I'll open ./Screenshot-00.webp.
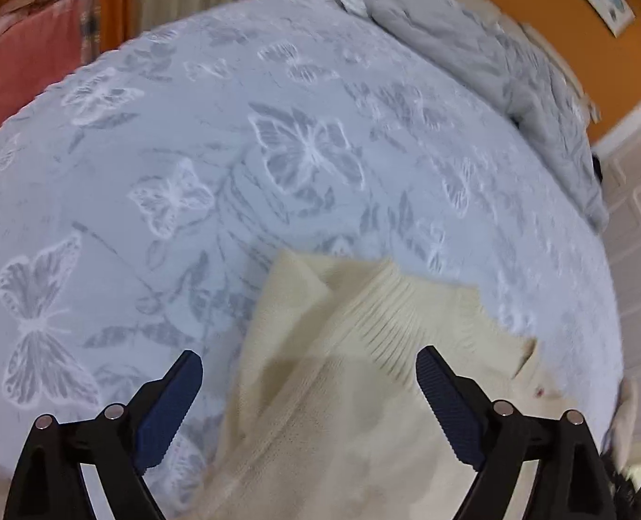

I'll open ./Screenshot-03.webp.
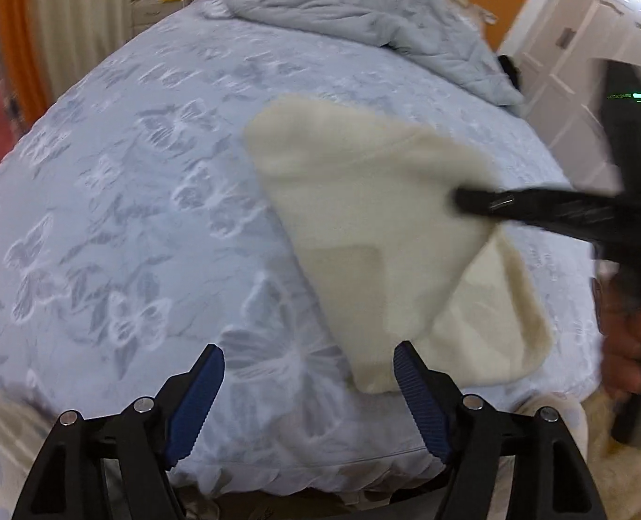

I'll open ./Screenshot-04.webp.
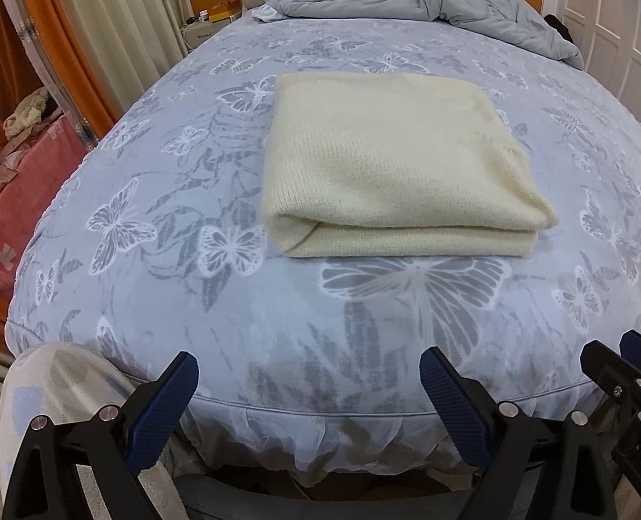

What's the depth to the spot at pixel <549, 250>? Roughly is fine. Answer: 22 cm
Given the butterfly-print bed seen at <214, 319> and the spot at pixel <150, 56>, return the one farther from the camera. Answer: the spot at pixel <150, 56>
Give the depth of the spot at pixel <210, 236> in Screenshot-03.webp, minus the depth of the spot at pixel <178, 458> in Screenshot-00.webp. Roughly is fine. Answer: 16 cm
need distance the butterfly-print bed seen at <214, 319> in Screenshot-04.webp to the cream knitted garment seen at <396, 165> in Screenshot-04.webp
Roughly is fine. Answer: 17 cm
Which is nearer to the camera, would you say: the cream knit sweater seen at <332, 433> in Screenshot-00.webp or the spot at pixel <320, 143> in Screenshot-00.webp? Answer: the cream knit sweater seen at <332, 433> in Screenshot-00.webp
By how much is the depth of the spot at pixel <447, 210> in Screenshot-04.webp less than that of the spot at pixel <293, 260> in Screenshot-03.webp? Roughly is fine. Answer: 12 cm
